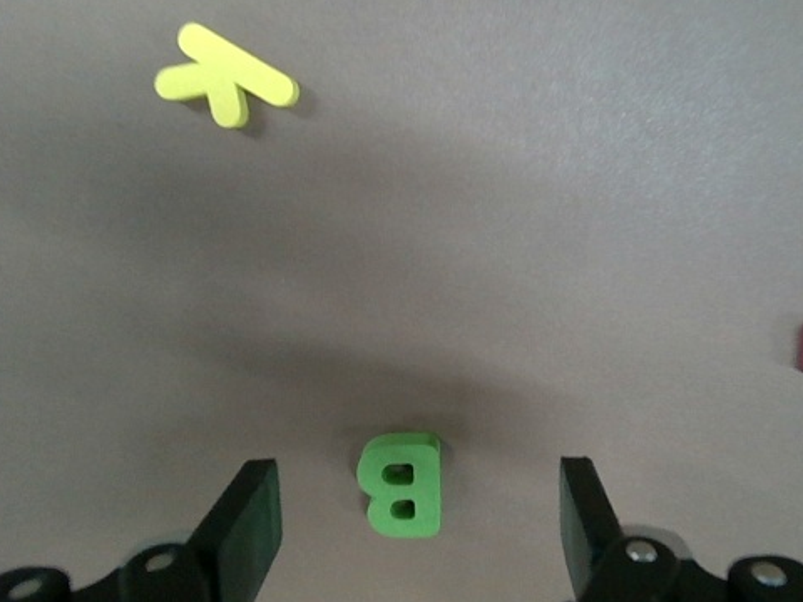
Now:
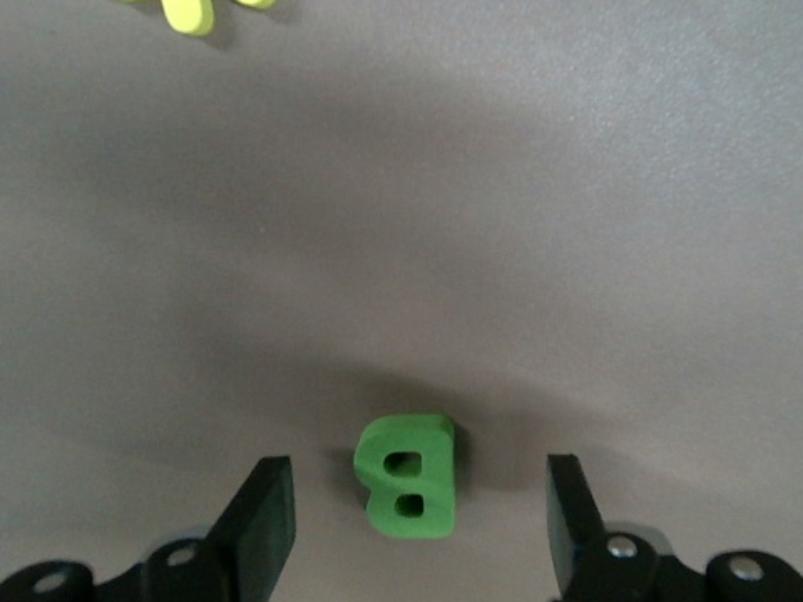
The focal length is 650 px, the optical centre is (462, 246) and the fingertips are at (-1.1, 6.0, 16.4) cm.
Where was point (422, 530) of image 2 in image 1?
[413, 531]
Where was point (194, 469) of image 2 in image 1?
[205, 459]
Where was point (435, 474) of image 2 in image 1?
[425, 482]
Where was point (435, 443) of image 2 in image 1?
[425, 457]
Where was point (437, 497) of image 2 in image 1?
[426, 502]
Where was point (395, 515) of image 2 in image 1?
[390, 518]
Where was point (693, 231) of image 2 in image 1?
[633, 280]
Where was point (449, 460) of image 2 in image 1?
[436, 471]
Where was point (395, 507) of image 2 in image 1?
[391, 511]
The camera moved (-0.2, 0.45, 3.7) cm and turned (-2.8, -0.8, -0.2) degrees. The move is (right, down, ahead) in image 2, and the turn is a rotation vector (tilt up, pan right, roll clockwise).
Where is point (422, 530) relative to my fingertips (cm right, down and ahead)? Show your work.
Same point in image 1: (413, 531)
Lens distortion: small
With the camera's turn undone = (413, 531) rotated by (2.8, 0.8, 0.2) degrees = (422, 493)
Parallax in y = 493 - 530 = -37 px
Pixels from centre = 493 - 246 = 247 px
Depth = (focal length * move down - pixels from centre * move ahead) / parallax = (650 * 0.45 - 247 * 3.7) / (-37) = (292.5 - 913.9) / (-37) = -621.4 / (-37) = 16.8 cm
Right of the camera = (x - centre x) * depth / focal length = (422 - 462) * 16.8 / 650 = -1.0 cm
Down from the camera = (y - centre y) * depth / focal length = (530 - 246) * 16.8 / 650 = 7.3 cm
From the fingertips = (right, down, depth) - fingertips = (-1.0, 7.3, 16.8) - (-1.1, 6.0, 16.4) = (0.1, 1.3, 0.4) cm
Between the fingers? maybe
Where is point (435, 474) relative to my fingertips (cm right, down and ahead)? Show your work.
Same point in image 1: (425, 482)
Lens distortion: small
With the camera's turn undone = (425, 482) rotated by (2.8, 0.8, 0.2) degrees = (434, 446)
Parallax in y = 446 - 474 = -28 px
Pixels from centre = 446 - 246 = 200 px
Depth = (focal length * move down - pixels from centre * move ahead) / parallax = (650 * 0.45 - 200 * 3.7) / (-28) = (292.5 - 740) / (-28) = -447.5 / (-28) = 16.0 cm
Right of the camera = (x - centre x) * depth / focal length = (435 - 462) * 16.0 / 650 = -0.7 cm
Down from the camera = (y - centre y) * depth / focal length = (474 - 246) * 16.0 / 650 = 5.6 cm
From the fingertips = (right, down, depth) - fingertips = (-0.7, 5.6, 16.0) - (-1.1, 6.0, 16.4) = (0.4, -0.4, -0.4) cm
Between the fingers? yes
